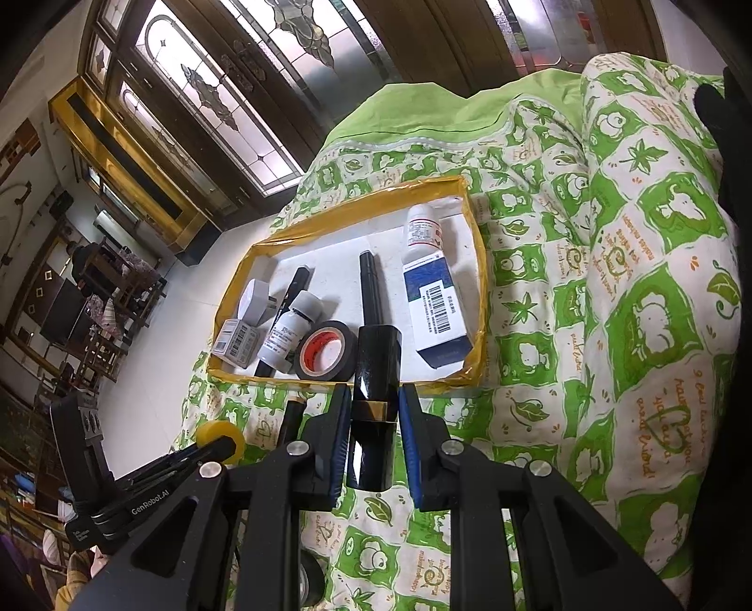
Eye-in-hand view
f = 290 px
For a grab at the centre of this view, which way should the robot correct to get the cloth located at (614, 298), left or right?
A) right
B) left

A) right

Is the cloth located at (614, 298)'s pixel x-coordinate less than half the image width?
A) no
B) yes

A) no

